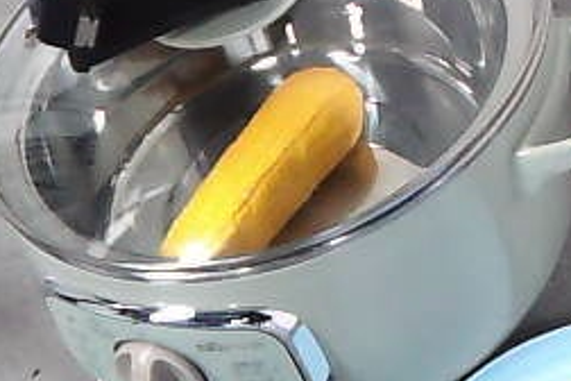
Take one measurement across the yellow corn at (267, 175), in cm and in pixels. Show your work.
Actual span: about 4.2 cm
Edges: (231, 142), (301, 207)
Apparent span = sqrt((301 - 231)^2 + (207 - 142)^2) = 96 px
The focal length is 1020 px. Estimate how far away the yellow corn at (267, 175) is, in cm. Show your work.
Depth = focal length * actual span / apparent span = 1020 * 4.2 / 96 = 44.6 cm
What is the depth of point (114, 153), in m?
0.51
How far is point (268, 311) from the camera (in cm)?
37.0
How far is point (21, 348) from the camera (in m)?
0.55
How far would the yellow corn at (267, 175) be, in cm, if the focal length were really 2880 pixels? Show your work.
Depth = focal length * actual span / apparent span = 2880 * 4.2 / 96 = 126.0 cm
